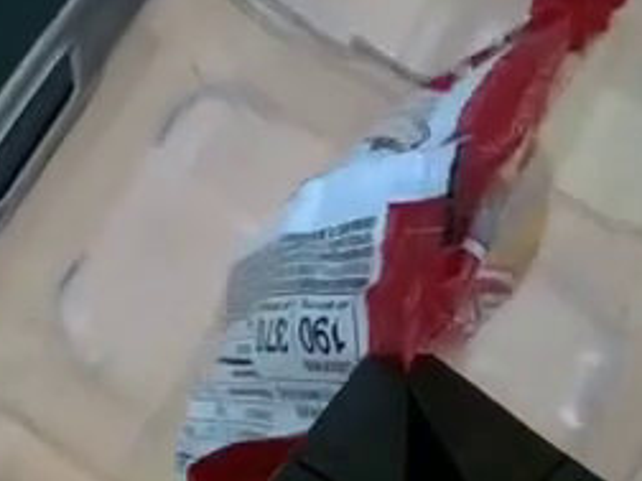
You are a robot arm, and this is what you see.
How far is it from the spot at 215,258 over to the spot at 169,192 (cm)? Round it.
The spot at 215,258 and the spot at 169,192 sit about 4 cm from each other.
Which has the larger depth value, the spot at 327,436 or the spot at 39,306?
From the camera's viewpoint, the farther of the spot at 327,436 and the spot at 39,306 is the spot at 39,306.
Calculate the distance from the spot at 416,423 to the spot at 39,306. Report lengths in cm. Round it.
The actual distance between the spot at 416,423 and the spot at 39,306 is close to 32 cm.
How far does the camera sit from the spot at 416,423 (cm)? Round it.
The z-distance from the camera to the spot at 416,423 is 9 cm.
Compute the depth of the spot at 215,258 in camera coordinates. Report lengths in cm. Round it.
The distance from the camera to the spot at 215,258 is 37 cm.
